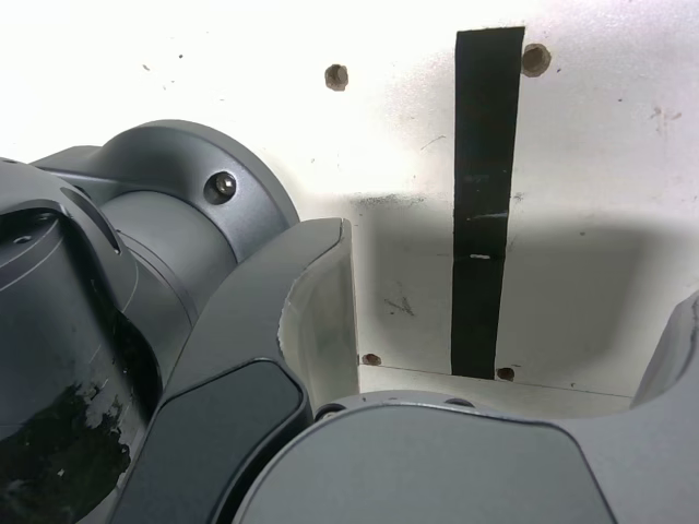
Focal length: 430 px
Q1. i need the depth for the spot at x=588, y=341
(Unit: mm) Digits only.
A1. 179

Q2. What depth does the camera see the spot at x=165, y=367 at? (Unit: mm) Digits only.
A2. 135

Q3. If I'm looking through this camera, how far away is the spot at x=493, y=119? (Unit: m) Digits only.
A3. 0.143

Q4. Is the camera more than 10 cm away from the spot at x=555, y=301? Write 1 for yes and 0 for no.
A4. 1

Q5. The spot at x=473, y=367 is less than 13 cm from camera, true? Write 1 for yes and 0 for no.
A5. 0

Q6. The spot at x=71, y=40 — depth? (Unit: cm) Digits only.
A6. 16.7

